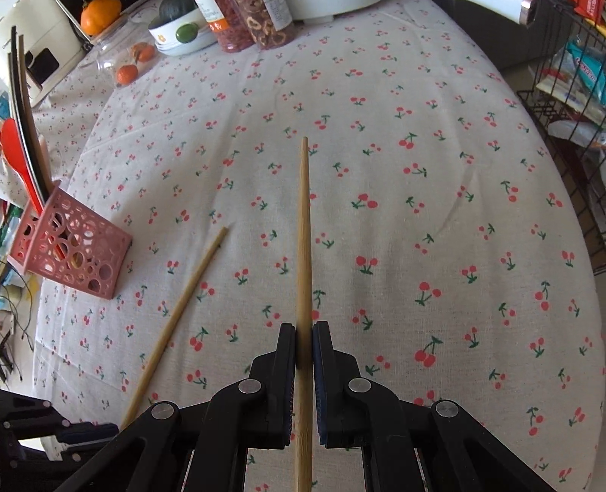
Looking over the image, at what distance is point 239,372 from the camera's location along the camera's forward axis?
164mm

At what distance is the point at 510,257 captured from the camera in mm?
142

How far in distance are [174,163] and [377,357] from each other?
0.249 metres

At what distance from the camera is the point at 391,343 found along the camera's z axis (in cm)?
14.7

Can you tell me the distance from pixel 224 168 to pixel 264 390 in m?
0.199

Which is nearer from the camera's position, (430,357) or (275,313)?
(430,357)

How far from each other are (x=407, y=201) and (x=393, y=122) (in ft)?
0.250

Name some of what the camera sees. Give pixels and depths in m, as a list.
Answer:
- holder [70, 246]: 0.163 m

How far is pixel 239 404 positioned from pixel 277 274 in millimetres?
118

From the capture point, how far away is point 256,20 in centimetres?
23.8

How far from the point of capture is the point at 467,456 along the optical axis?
4.3 centimetres

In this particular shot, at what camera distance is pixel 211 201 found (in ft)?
0.712

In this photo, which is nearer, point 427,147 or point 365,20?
point 427,147

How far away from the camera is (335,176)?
196 mm

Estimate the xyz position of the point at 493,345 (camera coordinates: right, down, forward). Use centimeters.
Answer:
(10.9, 5.3, 12.8)

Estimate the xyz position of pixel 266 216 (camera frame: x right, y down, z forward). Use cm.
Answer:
(-2.7, -2.7, 19.9)

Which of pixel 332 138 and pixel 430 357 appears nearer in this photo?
pixel 430 357

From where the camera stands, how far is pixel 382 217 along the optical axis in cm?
17.6
